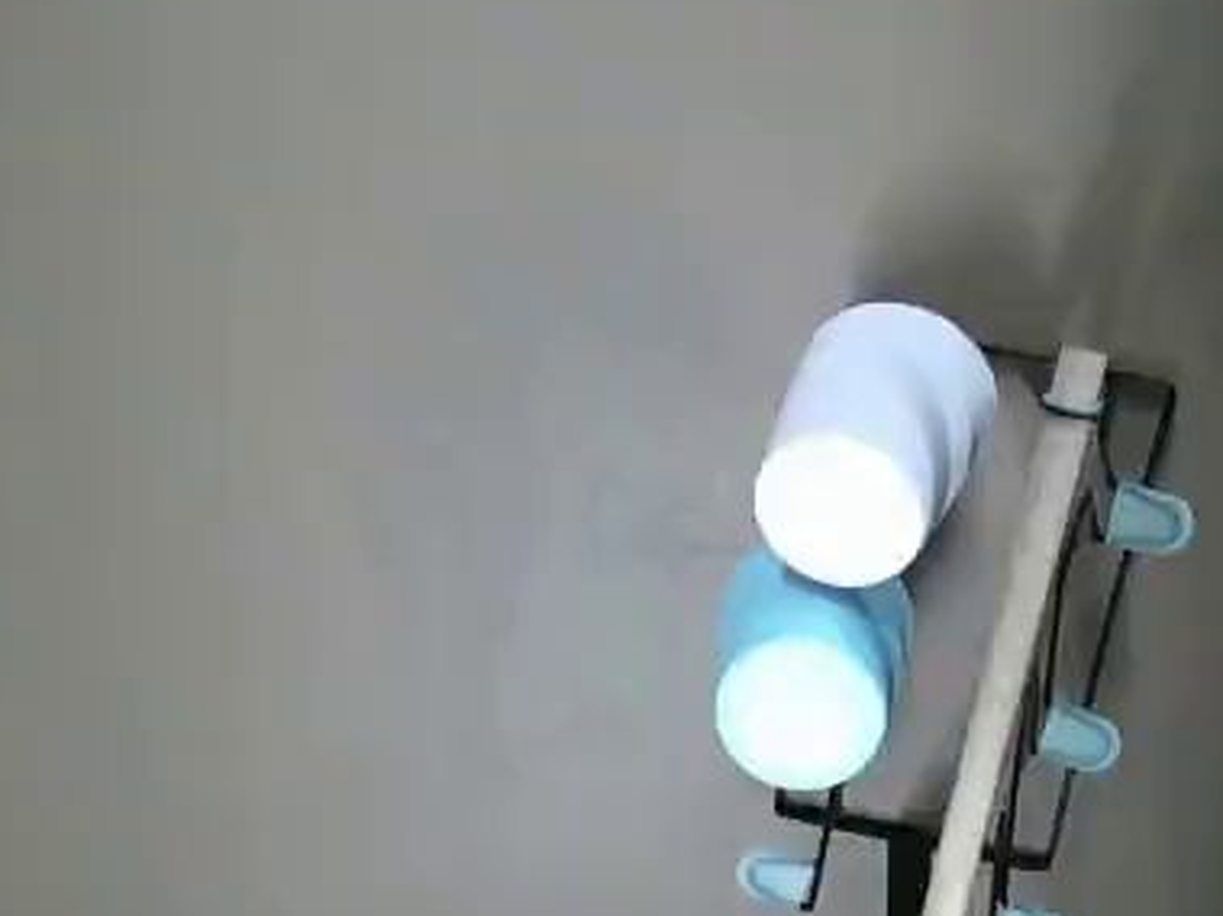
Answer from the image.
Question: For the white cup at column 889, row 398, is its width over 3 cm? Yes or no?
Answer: Yes.

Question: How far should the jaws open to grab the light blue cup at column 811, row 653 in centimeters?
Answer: 5.8 cm.

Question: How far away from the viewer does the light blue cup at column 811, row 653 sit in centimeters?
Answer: 40.6 cm.

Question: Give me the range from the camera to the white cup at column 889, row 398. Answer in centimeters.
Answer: 40.9 cm.

